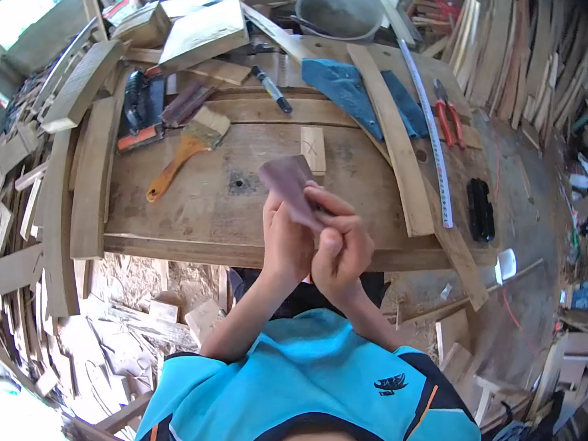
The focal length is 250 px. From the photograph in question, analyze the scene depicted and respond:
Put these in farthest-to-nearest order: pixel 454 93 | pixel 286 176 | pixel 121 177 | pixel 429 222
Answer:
pixel 454 93, pixel 121 177, pixel 429 222, pixel 286 176

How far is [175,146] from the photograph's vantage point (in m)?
0.370

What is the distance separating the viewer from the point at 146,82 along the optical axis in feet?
1.287

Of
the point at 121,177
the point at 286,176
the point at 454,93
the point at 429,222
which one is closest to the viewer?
the point at 286,176

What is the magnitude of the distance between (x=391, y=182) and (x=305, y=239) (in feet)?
0.685

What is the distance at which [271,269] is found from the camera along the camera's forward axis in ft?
0.780

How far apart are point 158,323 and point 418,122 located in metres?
1.371

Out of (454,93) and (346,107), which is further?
(454,93)

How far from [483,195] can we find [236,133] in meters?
0.447

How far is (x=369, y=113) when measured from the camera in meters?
0.374

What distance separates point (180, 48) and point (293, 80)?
241 millimetres

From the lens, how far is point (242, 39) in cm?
35.8

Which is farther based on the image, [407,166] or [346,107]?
[346,107]

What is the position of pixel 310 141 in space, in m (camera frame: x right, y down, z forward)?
(0.027, -0.121, 0.365)

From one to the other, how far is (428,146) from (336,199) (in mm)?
297

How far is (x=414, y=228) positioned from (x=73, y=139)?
2.165 ft

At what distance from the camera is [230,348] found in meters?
0.279

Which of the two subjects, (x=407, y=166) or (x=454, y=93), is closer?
(x=407, y=166)

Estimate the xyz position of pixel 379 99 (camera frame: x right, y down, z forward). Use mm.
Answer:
(154, -210, 377)

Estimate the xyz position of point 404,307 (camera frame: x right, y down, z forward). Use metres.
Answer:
(0.575, 0.439, 1.124)

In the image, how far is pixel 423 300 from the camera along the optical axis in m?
1.130

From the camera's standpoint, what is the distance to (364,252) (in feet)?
0.704

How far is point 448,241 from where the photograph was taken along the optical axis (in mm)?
330
